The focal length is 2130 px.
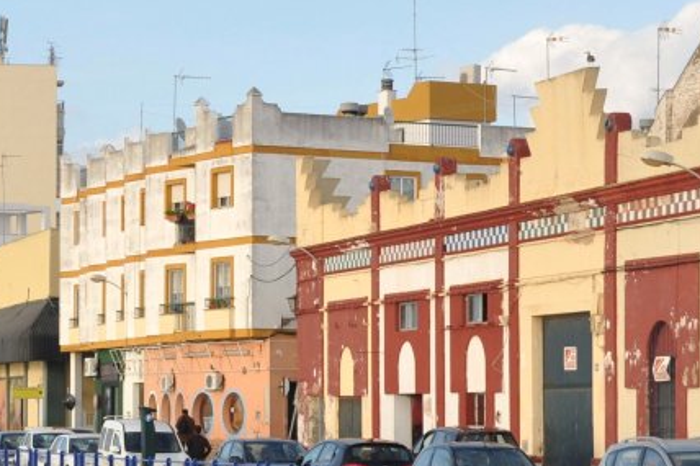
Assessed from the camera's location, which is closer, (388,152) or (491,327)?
(491,327)

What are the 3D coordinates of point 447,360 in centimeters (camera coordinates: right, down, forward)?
(211, 277, 4660)

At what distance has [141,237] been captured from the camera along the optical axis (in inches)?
2674

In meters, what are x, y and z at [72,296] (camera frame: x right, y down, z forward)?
(-9.83, 2.25, 75.31)

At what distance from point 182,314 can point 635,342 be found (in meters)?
27.7

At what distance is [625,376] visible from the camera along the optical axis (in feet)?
129

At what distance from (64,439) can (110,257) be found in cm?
2201

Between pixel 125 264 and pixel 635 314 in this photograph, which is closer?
pixel 635 314

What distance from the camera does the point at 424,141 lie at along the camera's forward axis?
6465 centimetres

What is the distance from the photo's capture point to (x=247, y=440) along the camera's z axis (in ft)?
136

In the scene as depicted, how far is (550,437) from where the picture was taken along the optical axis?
4256 cm

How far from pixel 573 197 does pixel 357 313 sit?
11.6 metres

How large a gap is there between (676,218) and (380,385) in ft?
45.0

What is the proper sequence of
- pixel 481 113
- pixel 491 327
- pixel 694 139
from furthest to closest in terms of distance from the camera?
pixel 481 113
pixel 491 327
pixel 694 139

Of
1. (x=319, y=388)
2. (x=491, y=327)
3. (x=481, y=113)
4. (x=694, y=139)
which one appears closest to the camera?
(x=694, y=139)

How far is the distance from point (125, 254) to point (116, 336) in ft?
9.59

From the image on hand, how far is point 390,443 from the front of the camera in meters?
37.8

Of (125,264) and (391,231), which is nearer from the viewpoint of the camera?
(391,231)

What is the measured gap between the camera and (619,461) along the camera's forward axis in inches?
1113

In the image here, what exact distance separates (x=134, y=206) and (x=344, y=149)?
9290 mm

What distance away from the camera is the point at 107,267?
71.5m

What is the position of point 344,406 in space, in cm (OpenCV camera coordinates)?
(-14, 426, 5249)

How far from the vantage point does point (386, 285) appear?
49.8m
